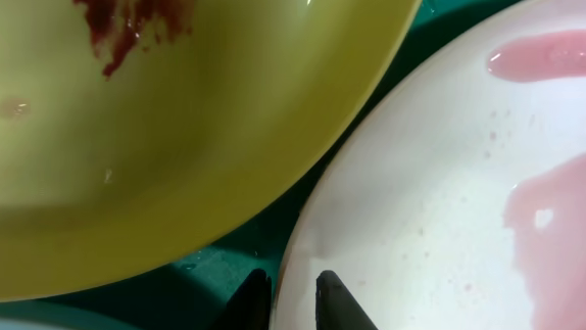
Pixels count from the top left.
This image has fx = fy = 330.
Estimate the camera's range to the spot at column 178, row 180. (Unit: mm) 84 mm
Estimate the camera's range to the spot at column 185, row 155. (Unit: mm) 84 mm
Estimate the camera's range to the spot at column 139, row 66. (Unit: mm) 76 mm
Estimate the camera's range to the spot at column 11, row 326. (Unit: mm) 91 mm
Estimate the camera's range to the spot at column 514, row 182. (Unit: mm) 104 mm
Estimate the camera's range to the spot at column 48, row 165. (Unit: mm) 81 mm
